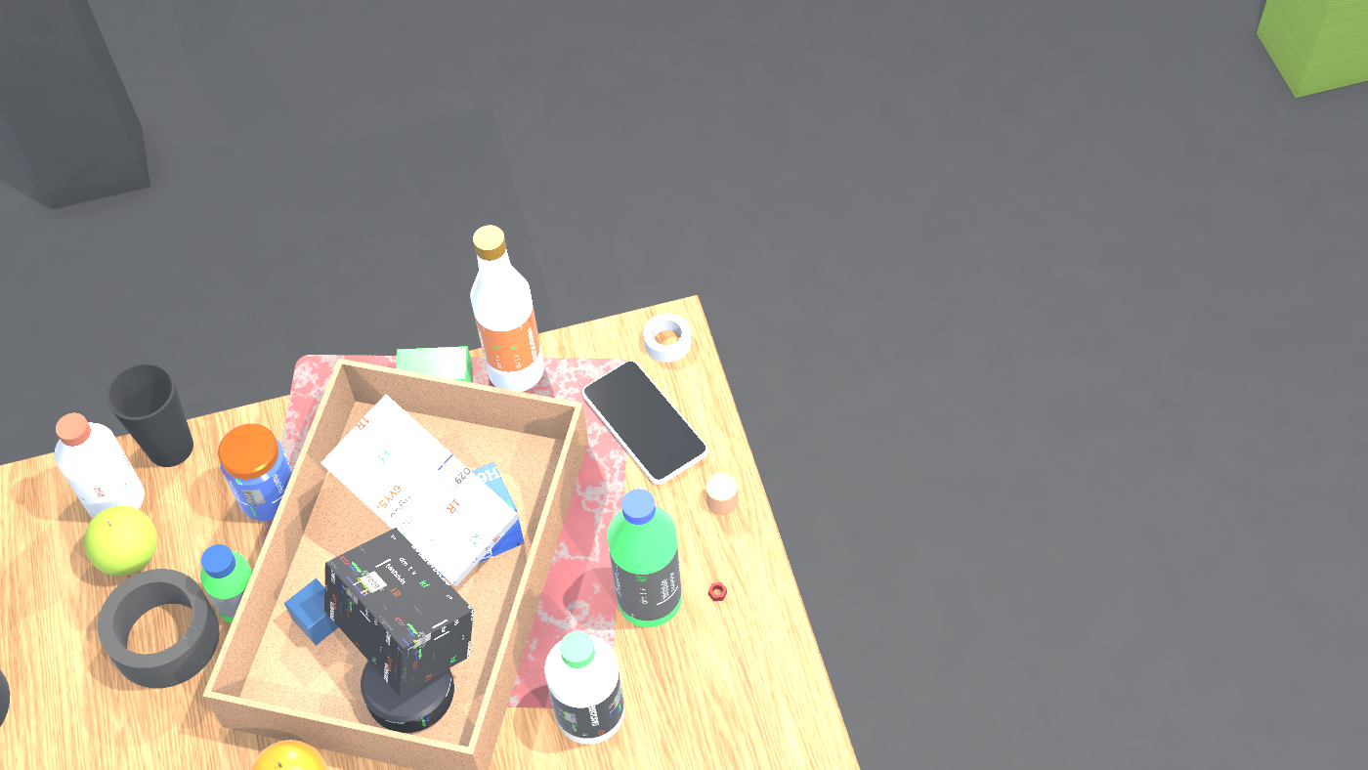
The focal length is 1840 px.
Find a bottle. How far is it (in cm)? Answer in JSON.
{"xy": [645, 561], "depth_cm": 168.1}
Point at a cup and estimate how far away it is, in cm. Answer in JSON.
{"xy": [151, 412], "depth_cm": 190.8}
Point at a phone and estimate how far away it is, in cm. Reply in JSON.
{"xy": [645, 422], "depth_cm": 191.2}
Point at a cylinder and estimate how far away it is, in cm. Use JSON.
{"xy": [721, 493], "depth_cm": 183.8}
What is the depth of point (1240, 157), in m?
3.039
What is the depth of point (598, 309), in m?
2.922
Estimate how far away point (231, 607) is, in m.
1.781
